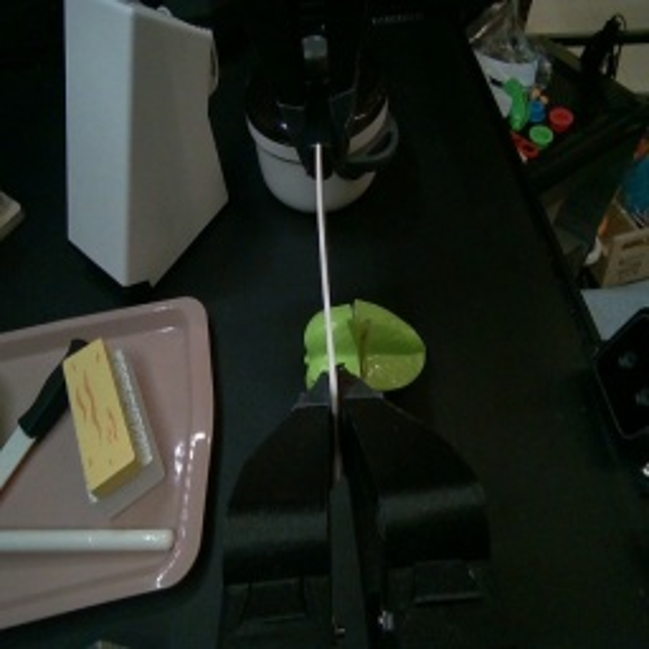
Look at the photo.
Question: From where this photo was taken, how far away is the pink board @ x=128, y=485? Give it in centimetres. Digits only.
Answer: 22.5

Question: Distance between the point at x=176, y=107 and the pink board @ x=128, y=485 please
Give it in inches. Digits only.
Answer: 7.6

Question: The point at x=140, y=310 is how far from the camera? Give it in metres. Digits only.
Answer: 0.293

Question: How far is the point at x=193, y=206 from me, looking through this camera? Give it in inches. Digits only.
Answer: 12.7

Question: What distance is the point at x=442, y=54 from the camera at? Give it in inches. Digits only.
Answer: 16.9

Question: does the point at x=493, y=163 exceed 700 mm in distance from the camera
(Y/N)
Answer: N

